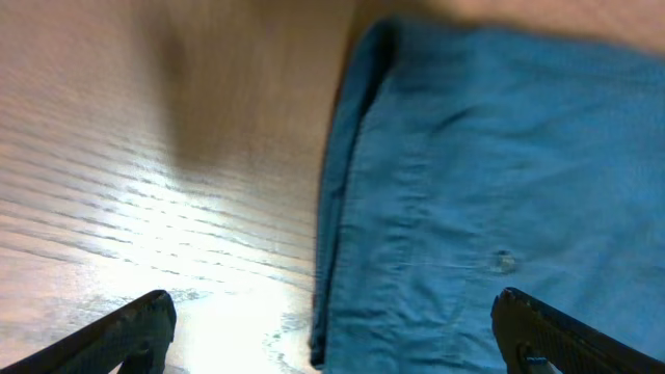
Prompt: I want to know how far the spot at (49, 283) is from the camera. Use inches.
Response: Roughly 6.3 inches from the viewpoint.

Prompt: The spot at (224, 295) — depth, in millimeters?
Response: 188 millimeters.

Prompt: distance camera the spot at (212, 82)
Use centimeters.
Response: 16.0 centimeters, roughly.

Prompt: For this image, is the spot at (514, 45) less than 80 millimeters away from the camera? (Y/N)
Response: N.

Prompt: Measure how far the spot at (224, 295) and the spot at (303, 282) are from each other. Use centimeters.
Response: About 4.5 centimeters.

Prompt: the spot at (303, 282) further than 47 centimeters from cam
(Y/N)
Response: N.

